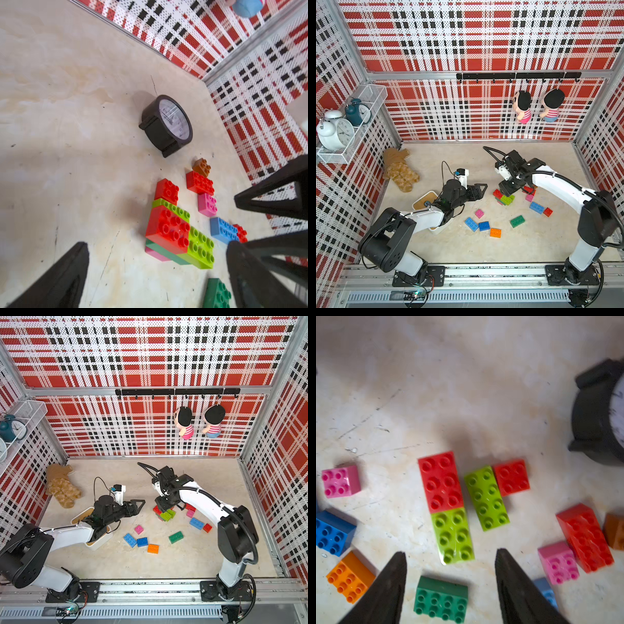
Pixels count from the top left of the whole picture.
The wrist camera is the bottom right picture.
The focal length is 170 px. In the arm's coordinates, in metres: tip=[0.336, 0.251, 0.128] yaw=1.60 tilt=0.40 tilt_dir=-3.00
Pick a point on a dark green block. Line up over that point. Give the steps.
Dark green block: at (441, 599)
Where the gripper would land: (452, 523)
Gap right in the picture ≈ -0.015 m
Gap up in the picture ≈ -0.104 m
Picture right, in the arm's axes = (cos(yaw), sin(yaw)) = (cos(1.60), sin(1.60)) = (-0.029, 1.000)
Picture up, in the arm's axes = (-sin(yaw), cos(yaw)) = (-1.000, -0.029)
Move = gap right · picture right + gap up · picture up = -0.015 · (-0.029, 1.000) + (-0.104) · (-1.000, -0.029) = (0.104, -0.012) m
Goal = tip + move = (0.336, 0.251) + (0.104, -0.012) = (0.440, 0.239) m
Length of the move = √(0.104² + (-0.012)²) = 0.105 m
Already lined up (within 0.02 m)? 0.105 ≥ 0.02, so no
